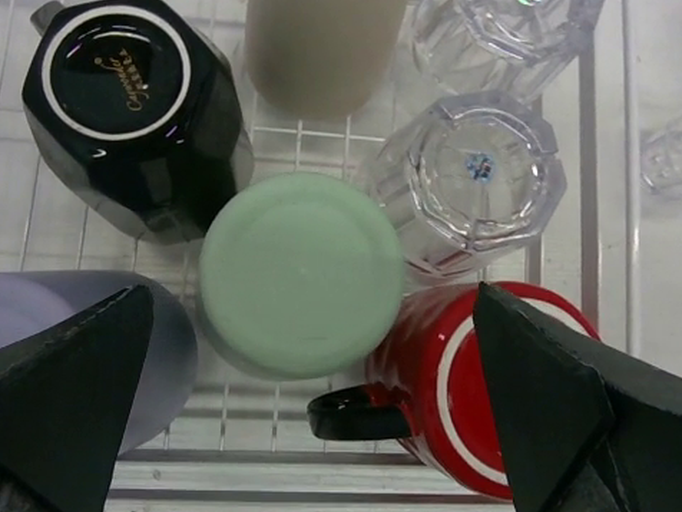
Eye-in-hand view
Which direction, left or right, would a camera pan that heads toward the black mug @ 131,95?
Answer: Left.
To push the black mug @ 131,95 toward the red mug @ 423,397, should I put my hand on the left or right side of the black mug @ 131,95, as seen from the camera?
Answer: Left.
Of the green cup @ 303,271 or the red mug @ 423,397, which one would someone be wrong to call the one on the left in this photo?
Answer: The red mug.
